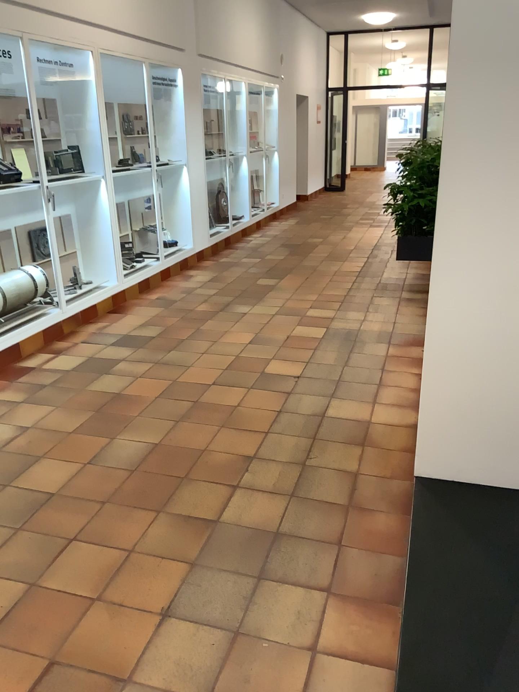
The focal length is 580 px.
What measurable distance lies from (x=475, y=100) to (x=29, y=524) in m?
2.32

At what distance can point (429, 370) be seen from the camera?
241 cm

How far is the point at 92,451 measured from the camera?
282 cm

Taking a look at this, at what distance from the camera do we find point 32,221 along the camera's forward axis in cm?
455

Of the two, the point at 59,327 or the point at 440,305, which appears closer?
the point at 440,305

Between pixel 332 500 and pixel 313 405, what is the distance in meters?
0.87

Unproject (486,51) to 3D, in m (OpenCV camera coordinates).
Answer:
(0.78, -0.99, 1.98)

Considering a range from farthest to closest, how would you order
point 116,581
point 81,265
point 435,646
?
point 81,265
point 116,581
point 435,646

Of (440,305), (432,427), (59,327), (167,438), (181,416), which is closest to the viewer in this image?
(440,305)

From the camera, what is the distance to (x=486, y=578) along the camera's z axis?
6.49ft

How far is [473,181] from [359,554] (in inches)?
56.5

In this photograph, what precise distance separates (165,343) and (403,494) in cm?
228

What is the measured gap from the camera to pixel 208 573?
80.2 inches

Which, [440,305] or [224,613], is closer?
[224,613]

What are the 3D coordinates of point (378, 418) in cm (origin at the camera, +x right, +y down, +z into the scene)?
(64, 43, 308)

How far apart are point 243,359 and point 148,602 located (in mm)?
2137

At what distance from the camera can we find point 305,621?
5.98 ft

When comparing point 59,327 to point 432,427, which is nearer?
point 432,427

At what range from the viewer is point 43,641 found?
177 cm

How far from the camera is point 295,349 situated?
13.3 feet

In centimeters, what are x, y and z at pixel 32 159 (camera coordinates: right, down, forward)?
(-170, -135, 433)

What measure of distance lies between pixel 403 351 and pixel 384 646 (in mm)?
2457

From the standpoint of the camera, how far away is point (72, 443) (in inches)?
114
